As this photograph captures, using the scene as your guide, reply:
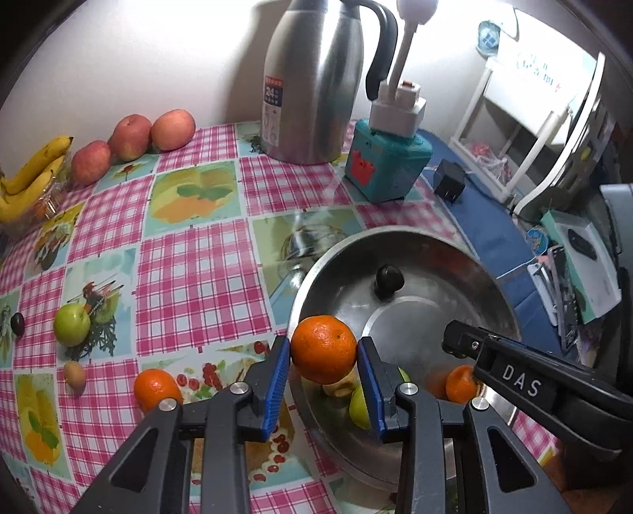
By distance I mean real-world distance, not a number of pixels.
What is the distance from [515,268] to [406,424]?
0.353 m

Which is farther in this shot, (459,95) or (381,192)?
(459,95)

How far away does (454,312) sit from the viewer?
0.223 meters

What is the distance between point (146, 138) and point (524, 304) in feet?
2.011

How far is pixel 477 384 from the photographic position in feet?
0.500

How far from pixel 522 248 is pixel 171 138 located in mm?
598

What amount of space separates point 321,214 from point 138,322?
213 mm

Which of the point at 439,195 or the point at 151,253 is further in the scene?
the point at 439,195

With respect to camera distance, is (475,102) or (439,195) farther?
(475,102)

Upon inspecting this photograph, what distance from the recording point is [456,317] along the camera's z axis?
220mm

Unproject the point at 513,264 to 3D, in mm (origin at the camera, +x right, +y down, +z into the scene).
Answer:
(295, -22, 285)

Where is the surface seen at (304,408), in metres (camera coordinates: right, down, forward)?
(-0.010, 0.079, 0.133)

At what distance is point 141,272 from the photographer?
0.618 ft

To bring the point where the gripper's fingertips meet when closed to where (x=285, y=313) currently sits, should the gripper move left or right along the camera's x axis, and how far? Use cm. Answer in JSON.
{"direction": "left", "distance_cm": 2.8}

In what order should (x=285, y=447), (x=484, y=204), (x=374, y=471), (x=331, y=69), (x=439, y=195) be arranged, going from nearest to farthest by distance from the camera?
1. (x=374, y=471)
2. (x=285, y=447)
3. (x=331, y=69)
4. (x=439, y=195)
5. (x=484, y=204)

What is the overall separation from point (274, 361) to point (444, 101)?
64.0cm

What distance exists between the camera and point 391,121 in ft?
0.648

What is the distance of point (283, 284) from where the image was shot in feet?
0.685

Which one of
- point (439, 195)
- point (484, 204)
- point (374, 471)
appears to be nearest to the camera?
point (374, 471)

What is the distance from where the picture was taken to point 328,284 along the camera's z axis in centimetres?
19.3

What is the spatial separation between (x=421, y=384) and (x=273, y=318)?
0.139 m

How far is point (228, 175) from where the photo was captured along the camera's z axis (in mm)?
267

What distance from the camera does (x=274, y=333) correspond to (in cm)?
18.6

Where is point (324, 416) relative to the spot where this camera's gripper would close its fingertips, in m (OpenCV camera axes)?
(0.003, 0.057, 0.012)

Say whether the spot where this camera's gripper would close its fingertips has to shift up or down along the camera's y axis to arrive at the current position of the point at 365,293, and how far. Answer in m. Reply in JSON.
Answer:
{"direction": "up", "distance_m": 0.021}

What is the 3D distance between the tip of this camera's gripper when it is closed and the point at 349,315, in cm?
7.7

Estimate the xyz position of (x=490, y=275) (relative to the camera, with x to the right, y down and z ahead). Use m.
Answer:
(0.181, -0.003, 0.214)
